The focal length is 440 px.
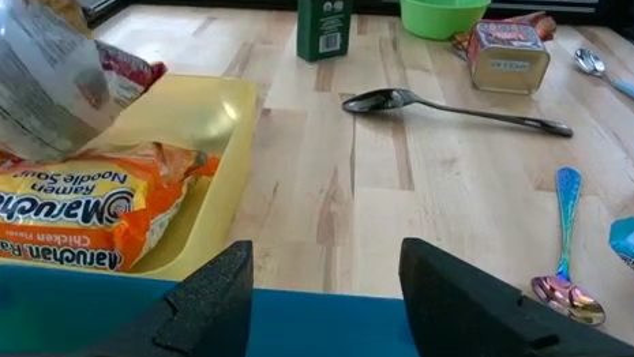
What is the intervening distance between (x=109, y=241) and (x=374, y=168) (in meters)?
0.204

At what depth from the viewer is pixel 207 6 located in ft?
2.356

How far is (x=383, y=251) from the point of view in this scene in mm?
278

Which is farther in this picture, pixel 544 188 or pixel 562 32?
pixel 562 32

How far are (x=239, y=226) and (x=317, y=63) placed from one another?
29.5 cm

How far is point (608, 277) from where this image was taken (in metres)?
0.271

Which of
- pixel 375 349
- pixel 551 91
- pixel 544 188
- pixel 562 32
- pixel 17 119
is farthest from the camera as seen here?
pixel 562 32

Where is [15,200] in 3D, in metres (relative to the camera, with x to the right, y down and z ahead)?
(-0.163, 0.012, 0.227)

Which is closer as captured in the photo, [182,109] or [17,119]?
[17,119]

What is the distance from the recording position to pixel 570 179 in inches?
13.56

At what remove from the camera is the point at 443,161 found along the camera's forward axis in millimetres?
366

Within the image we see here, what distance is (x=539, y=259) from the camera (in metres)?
0.279

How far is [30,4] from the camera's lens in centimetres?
20.9

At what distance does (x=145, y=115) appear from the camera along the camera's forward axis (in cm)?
33.5

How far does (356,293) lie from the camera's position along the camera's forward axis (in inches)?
9.83

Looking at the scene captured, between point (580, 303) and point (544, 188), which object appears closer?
point (580, 303)

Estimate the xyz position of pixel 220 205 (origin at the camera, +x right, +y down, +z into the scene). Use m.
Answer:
(-0.053, 0.014, 0.235)

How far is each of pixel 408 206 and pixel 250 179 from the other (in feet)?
0.385

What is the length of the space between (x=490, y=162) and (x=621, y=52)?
0.370m

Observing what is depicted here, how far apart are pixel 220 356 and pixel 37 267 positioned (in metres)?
0.126

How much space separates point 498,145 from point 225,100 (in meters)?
0.234

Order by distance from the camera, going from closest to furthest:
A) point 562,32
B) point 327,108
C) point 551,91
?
point 327,108 < point 551,91 < point 562,32

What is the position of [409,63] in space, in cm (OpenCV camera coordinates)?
(11.0, -13.8, 53.9)
